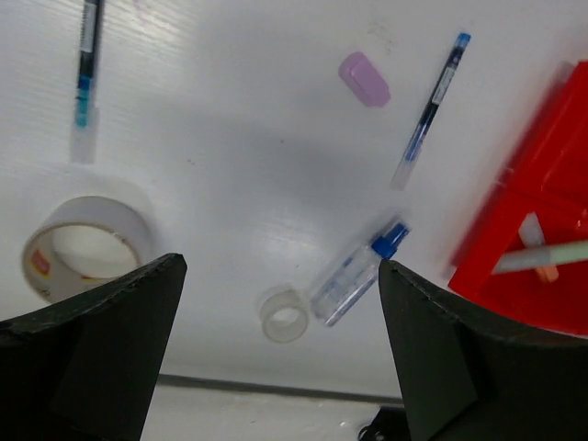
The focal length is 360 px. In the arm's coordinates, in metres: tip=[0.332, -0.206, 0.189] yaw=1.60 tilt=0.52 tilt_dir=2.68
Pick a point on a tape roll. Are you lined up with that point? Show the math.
Tape roll: at (136, 230)
Going straight down, the gripper lands at: (234, 158)
Gap right in the image ≈ -0.083 m
Gap up in the image ≈ -0.049 m
Image right, in the arm's axes = (cos(yaw), sin(yaw)) = (cos(1.60), sin(1.60)) = (-0.029, 1.000)
Image up, in the arm's axes = (-sin(yaw), cos(yaw)) = (-1.000, -0.029)
Move = gap right × image right + gap up × image up = -0.083 × (-0.029, 1.000) + (-0.049) × (-1.000, -0.029) = (0.051, -0.082) m
Target = tip + move = (0.332, -0.206) + (0.051, -0.082) = (0.383, -0.288) m
Length of the move = √(0.051² + (-0.082)²) = 0.097 m
Lined up (within 0.02 m)? 0.097 ≥ 0.02, so no
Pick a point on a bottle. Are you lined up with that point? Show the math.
Bottle: at (354, 276)
Going straight down, the gripper lands at: (234, 158)
Gap right in the image ≈ 0.109 m
Gap up in the image ≈ -0.122 m
Image right, in the arm's axes = (cos(yaw), sin(yaw)) = (cos(1.60), sin(1.60)) = (-0.029, 1.000)
Image up, in the arm's axes = (-sin(yaw), cos(yaw)) = (-1.000, -0.029)
Move = gap right × image right + gap up × image up = 0.109 × (-0.029, 1.000) + (-0.122) × (-1.000, -0.029) = (0.119, 0.113) m
Target = tip + move = (0.332, -0.206) + (0.119, 0.113) = (0.451, -0.093) m
Length of the move = √(0.119² + 0.113²) = 0.164 m
Lined up (within 0.02 m)? 0.164 ≥ 0.02, so no
